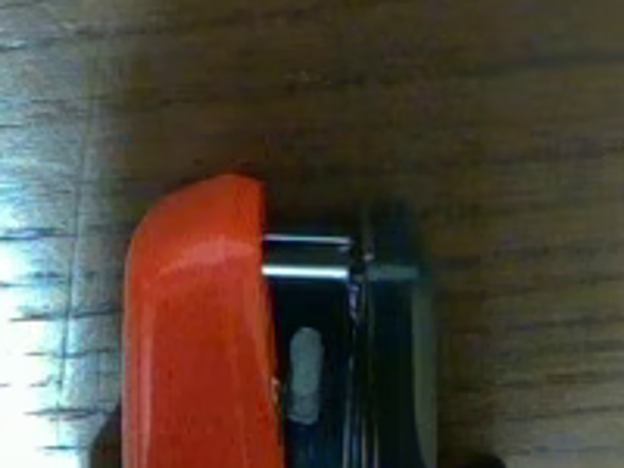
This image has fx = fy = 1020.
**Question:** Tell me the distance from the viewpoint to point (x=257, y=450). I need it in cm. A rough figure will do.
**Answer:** 8 centimetres

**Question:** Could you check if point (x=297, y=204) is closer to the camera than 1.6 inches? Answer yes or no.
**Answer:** no

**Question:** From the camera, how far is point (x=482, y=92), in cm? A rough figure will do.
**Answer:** 9 centimetres

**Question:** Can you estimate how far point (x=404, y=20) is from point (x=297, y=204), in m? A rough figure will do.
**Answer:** 0.02 metres

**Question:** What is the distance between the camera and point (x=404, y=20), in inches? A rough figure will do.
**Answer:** 3 inches

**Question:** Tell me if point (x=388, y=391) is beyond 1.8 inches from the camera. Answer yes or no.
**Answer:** yes

